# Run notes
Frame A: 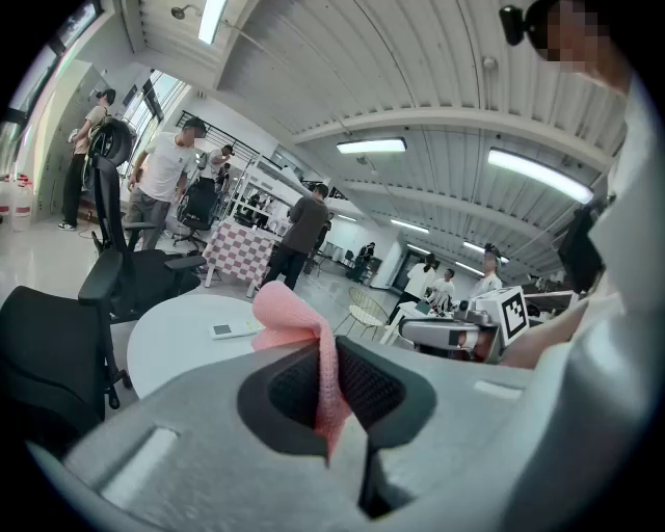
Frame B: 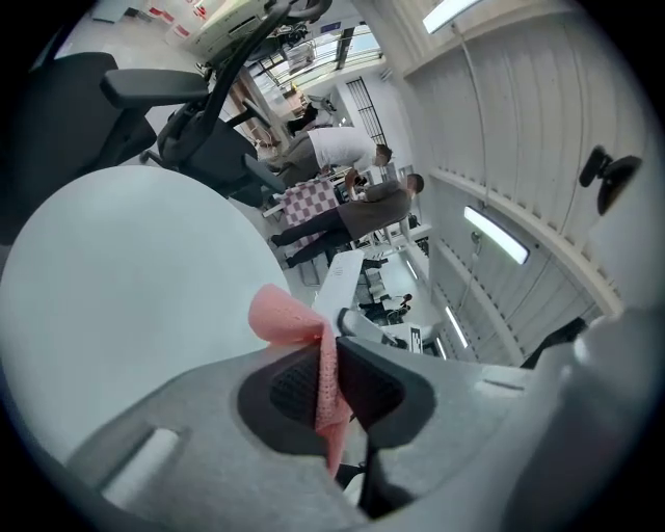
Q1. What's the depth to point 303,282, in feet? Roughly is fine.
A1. About 7 feet

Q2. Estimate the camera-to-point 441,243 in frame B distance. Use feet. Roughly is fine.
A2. About 12 feet

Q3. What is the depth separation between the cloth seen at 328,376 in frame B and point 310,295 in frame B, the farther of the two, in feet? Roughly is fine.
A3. About 6 feet

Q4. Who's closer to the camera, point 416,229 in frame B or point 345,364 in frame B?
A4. Point 345,364 in frame B

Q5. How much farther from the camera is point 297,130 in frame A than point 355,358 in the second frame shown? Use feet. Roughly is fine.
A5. 9 feet

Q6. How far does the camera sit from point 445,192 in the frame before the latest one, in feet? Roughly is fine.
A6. About 8 feet

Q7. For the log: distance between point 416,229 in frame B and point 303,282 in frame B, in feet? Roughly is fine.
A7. About 11 feet

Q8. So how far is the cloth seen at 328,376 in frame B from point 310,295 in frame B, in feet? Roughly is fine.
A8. About 7 feet

